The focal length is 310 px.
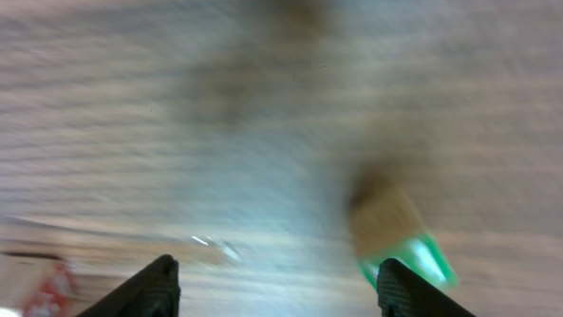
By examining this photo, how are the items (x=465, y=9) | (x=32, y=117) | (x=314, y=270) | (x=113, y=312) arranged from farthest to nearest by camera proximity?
(x=314, y=270), (x=32, y=117), (x=465, y=9), (x=113, y=312)

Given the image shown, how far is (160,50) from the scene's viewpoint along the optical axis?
110 millimetres

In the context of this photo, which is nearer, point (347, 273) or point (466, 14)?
point (466, 14)

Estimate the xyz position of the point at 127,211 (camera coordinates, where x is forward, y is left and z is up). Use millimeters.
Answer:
(143, 71, -25)

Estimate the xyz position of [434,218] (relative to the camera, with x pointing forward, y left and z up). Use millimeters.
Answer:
(141, -71, -28)

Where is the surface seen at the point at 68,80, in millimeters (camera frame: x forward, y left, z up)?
(116, 80, 29)

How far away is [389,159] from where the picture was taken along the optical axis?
128 mm

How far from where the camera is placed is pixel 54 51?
11.1 cm

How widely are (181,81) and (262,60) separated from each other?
0.102ft

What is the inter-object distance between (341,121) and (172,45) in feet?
0.223

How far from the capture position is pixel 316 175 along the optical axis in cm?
13.2

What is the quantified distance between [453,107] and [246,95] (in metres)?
0.079

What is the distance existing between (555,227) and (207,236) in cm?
16.5

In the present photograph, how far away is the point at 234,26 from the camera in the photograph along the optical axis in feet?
0.346

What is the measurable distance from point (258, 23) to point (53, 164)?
0.107 m

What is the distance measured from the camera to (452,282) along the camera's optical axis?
0.523 ft

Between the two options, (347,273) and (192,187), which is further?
(347,273)

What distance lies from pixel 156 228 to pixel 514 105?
162mm

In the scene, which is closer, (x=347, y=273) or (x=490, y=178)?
(x=490, y=178)

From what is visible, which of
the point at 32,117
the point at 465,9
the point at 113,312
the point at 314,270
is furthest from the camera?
the point at 314,270

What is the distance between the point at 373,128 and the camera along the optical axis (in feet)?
0.398

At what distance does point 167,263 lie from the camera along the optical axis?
87mm

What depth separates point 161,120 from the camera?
0.122 metres
